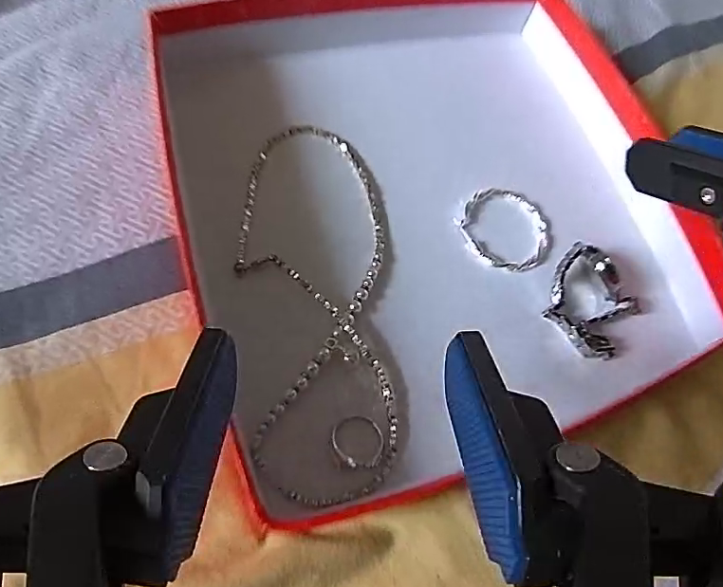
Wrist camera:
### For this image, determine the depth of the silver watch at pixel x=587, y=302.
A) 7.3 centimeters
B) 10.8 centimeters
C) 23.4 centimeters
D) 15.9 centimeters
C) 23.4 centimeters

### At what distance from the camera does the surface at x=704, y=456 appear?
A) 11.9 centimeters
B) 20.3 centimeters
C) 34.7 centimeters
B) 20.3 centimeters

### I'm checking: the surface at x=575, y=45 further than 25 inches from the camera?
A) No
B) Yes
A) No

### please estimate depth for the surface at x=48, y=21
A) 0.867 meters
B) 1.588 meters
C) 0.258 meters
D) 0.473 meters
C) 0.258 meters

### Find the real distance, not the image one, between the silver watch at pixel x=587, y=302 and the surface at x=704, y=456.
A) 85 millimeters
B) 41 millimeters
A) 85 millimeters

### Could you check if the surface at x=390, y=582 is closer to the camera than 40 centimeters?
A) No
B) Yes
B) Yes

